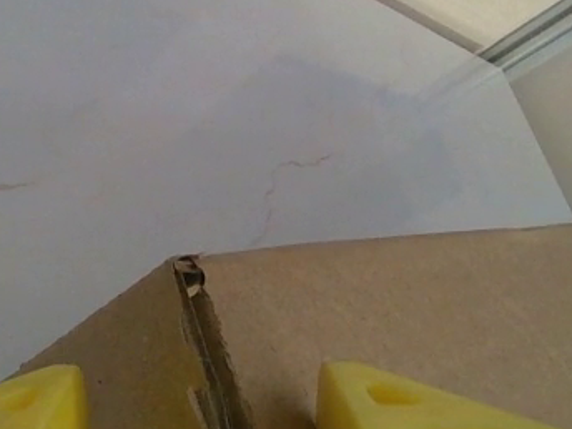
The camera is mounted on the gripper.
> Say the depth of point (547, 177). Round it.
around 0.76 metres
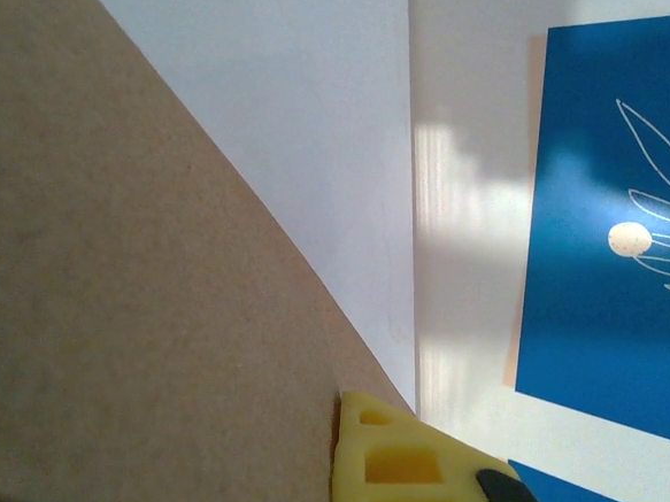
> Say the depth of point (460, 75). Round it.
around 0.45 metres
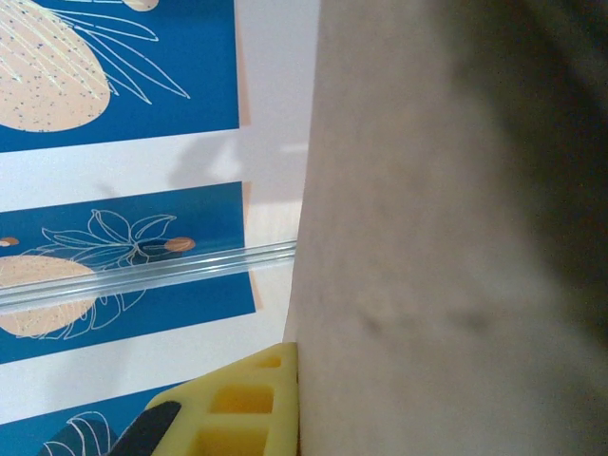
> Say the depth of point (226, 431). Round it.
around 0.06 metres
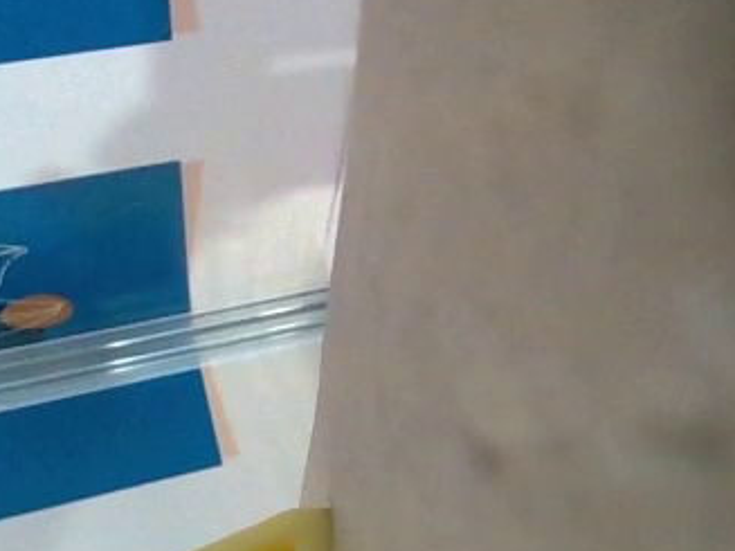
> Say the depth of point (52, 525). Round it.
around 0.78 metres
